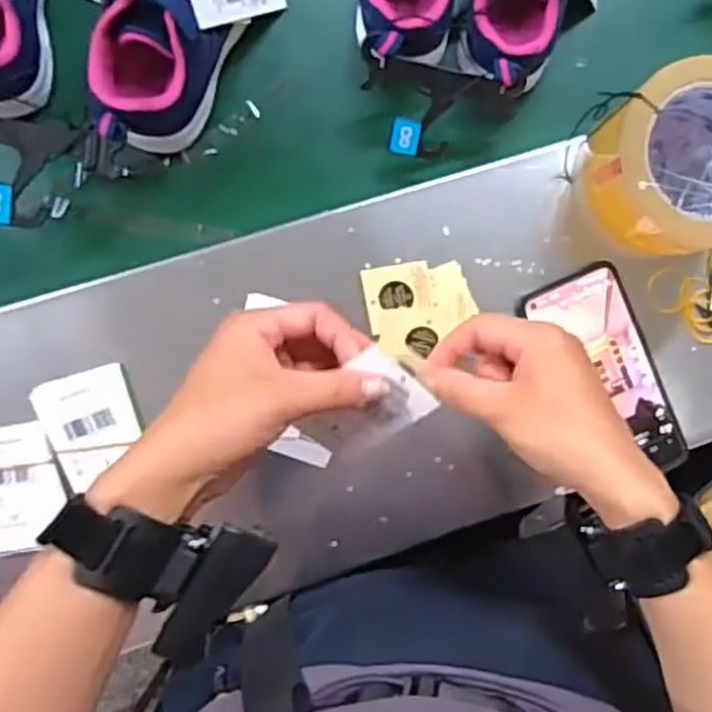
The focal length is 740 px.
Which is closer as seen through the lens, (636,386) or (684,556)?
(684,556)

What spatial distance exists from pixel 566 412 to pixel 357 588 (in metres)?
0.22

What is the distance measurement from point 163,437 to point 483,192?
0.878ft

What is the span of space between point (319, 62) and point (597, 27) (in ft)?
0.67

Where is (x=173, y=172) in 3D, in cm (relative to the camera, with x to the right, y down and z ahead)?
(-11.5, -12.4, 52.8)

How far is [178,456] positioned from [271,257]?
7.51 inches

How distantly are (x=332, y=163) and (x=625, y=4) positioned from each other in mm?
246

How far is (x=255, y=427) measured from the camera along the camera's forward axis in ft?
1.20

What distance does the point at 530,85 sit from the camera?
522 mm

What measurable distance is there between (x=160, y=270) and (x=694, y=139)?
0.36m

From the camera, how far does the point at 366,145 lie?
1.776ft

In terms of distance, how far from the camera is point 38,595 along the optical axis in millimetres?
345

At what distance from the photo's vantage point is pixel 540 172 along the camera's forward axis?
1.624ft

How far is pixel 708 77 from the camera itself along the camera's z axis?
38.6 cm

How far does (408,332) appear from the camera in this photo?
50.5 cm

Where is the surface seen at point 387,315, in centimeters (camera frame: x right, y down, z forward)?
(2.6, -2.8, 50.6)

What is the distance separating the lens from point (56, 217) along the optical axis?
54.5cm

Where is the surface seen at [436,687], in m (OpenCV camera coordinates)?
(0.044, 0.167, 0.379)

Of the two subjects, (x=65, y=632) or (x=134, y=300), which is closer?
(x=65, y=632)

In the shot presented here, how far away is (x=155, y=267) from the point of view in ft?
1.67

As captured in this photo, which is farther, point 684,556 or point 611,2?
point 611,2
